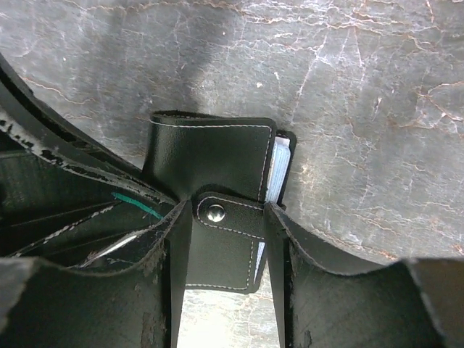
How far left or right should I steer the arm to line up with the silver stud?
Looks like 0.6 centimeters left.
